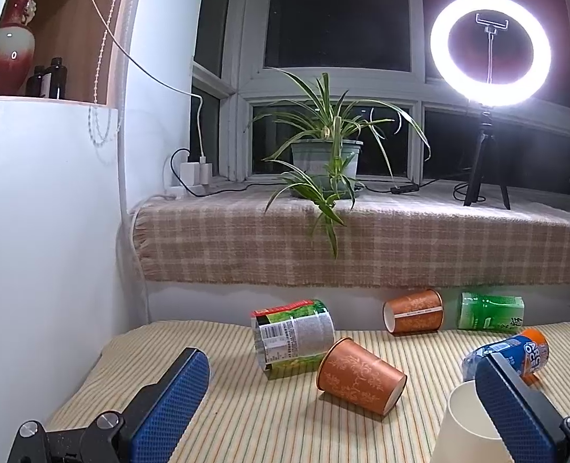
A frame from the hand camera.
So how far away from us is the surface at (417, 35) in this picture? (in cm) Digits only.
104.7

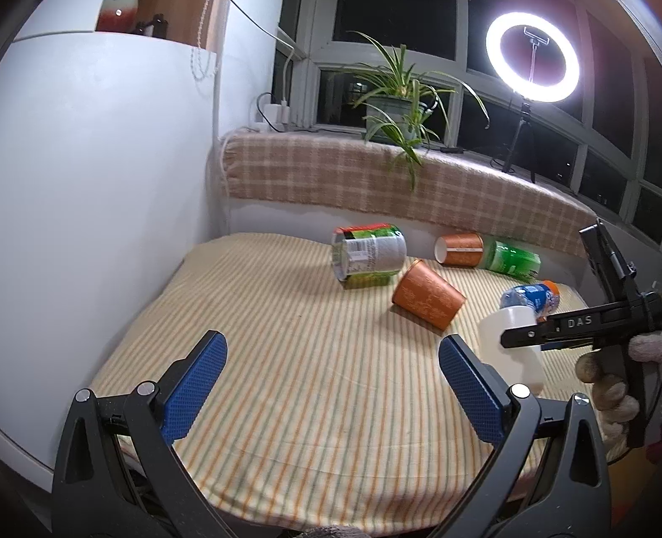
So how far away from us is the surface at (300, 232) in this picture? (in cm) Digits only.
53.6

